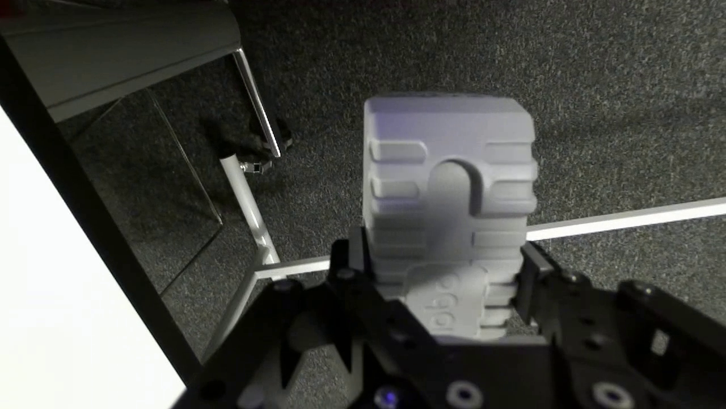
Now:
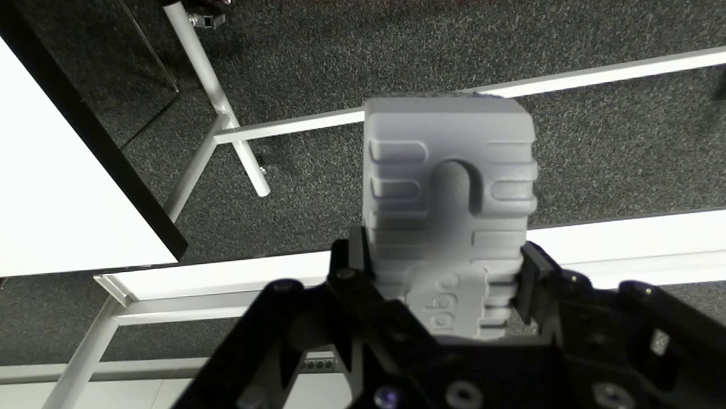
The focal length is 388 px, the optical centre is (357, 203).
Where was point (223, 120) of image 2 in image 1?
[264, 252]
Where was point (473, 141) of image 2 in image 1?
moved
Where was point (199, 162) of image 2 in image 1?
[240, 302]
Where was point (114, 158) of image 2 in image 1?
[193, 370]
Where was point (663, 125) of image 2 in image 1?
[703, 255]
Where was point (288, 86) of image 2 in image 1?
[325, 218]
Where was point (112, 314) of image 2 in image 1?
out of view
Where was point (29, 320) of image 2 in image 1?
out of view
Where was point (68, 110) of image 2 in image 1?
[163, 337]
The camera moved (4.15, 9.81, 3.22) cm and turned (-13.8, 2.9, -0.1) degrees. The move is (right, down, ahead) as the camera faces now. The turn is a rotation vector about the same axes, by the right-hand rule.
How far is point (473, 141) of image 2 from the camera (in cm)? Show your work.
Match in image 1: it moved, so can't triangulate
Depth by eye ≈ 13.0 cm
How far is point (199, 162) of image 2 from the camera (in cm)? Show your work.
Match in image 1: (240, 302)
Lens distortion: small
With the camera's turn undone = (240, 302) rotated by (13.8, -2.9, 0.1) degrees = (222, 207)
Disparity in y = 207 - 162 = 45 px
Pixels from centre = 207 - 203 = 4 px
Depth = (focal length × move down - pixels from centre × move ahead) / disparity = (388 × 9.81 - 4 × 3.22) / 45 = (3806.28 - 12.88) / 45 = 3793.4 / 45 = 84.3 cm
